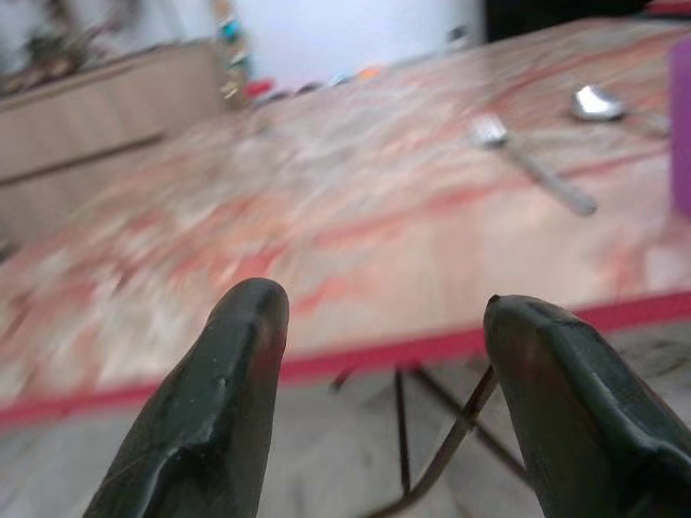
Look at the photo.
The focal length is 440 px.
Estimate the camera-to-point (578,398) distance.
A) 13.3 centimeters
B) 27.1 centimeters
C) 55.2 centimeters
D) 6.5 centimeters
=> D
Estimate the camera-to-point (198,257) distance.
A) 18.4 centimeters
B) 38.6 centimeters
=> B
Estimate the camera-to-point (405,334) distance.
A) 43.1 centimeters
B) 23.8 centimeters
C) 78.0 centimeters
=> B
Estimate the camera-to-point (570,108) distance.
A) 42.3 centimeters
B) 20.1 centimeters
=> A
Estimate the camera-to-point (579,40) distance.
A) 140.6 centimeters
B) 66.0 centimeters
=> B
